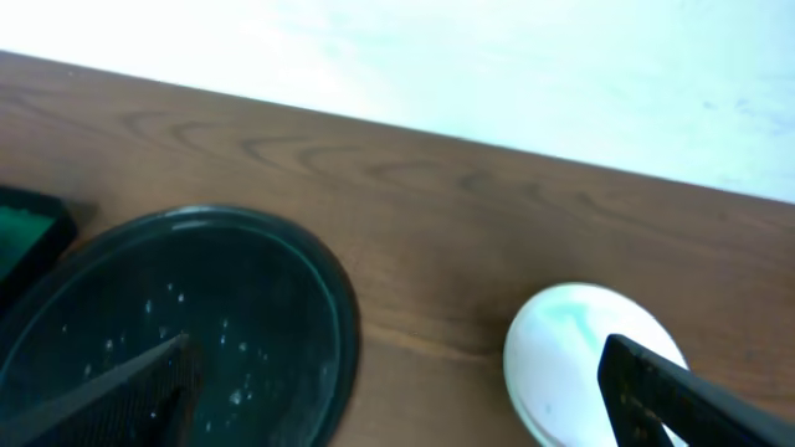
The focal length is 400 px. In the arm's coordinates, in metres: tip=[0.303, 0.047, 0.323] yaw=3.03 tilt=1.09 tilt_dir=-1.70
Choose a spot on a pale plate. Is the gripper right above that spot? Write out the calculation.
Pale plate: at (578, 359)
Going straight down, the gripper lands: below the image
Error right in the image ≈ 0.204 m
Error up in the image ≈ 0.117 m
Image right, in the arm's axes = (cos(yaw), sin(yaw)) = (cos(3.03), sin(3.03)) = (-0.994, 0.111)
Image up, in the arm's axes = (-sin(yaw), cos(yaw)) = (-0.111, -0.994)
Move = error right × image right + error up × image up = 0.204 × (-0.994, 0.111) + 0.117 × (-0.111, -0.994) = (-0.216, -0.094) m
Target = tip + move = (0.303, 0.047) + (-0.216, -0.094) = (0.087, -0.047) m
Distance to move = √((-0.216)² + (-0.094)²) = 0.236 m
Lined up (within 0.02 m)? 0.236 ≥ 0.02, so no
